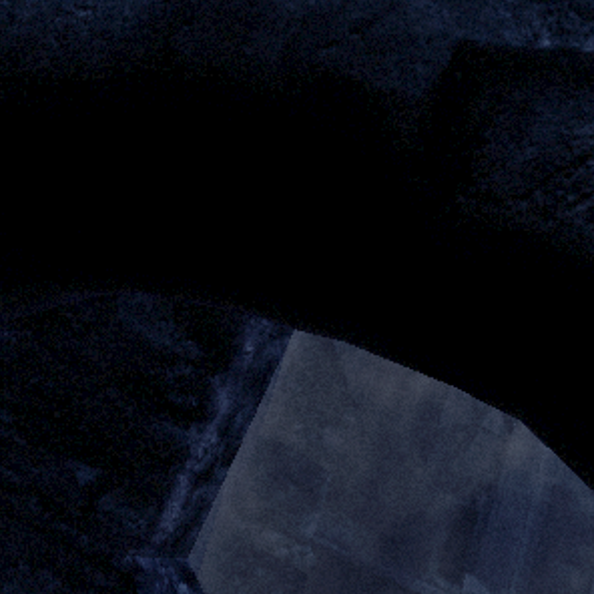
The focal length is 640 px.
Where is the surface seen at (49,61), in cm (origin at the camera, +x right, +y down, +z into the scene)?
(-34, -33, 88)

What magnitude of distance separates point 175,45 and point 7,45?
0.27 metres

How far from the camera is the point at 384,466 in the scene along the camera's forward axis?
11029mm

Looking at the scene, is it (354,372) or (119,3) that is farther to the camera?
(354,372)

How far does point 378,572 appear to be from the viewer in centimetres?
983

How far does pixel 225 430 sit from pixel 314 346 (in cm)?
650

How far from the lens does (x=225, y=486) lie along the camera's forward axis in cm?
805

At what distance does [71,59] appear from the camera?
2.85 feet

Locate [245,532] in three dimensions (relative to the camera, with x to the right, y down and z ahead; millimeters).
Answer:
(-603, 2863, 8409)

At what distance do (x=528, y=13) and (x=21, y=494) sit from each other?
2.14 metres

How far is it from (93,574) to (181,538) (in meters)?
0.46

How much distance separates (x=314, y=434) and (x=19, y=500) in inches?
265

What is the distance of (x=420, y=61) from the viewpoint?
72 centimetres

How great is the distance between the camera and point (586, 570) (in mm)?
10729

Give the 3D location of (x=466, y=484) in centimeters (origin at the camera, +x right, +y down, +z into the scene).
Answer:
(241, 259, 928)

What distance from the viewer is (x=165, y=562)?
7.86 ft

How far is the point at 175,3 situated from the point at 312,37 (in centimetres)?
23

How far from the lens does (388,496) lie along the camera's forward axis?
10.7 meters

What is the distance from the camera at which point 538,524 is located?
447 inches
